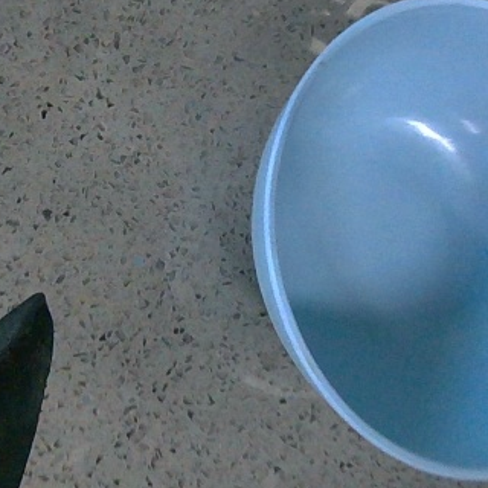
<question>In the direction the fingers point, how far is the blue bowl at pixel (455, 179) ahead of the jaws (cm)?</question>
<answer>Around 12.0 cm forward.</answer>
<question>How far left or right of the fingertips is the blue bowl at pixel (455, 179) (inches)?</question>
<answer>Approximately 2.8 in to the right.</answer>
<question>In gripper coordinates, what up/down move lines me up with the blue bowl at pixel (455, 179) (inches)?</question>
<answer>Move 1.6 in down.</answer>
